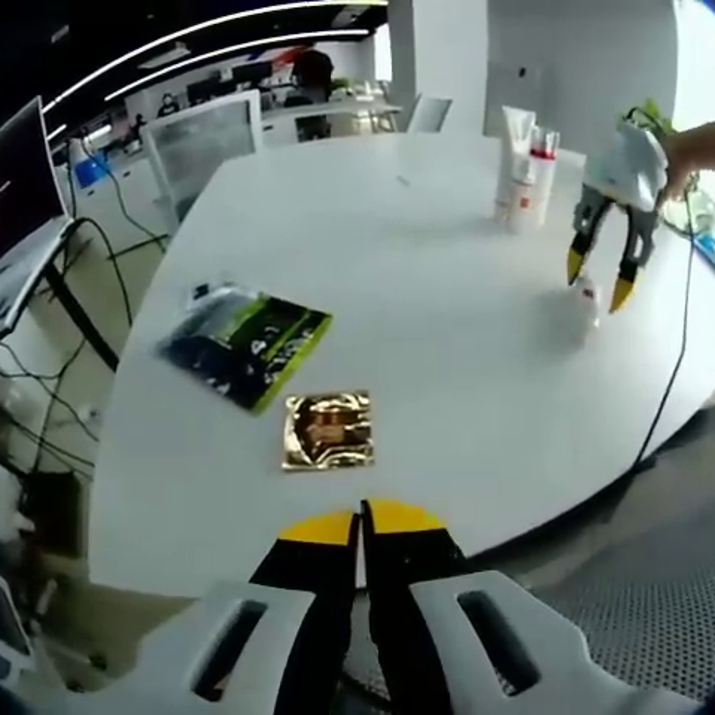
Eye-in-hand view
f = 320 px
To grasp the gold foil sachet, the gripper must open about 6.4 cm.
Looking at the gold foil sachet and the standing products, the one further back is the standing products.
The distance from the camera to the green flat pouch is 28.2 cm.
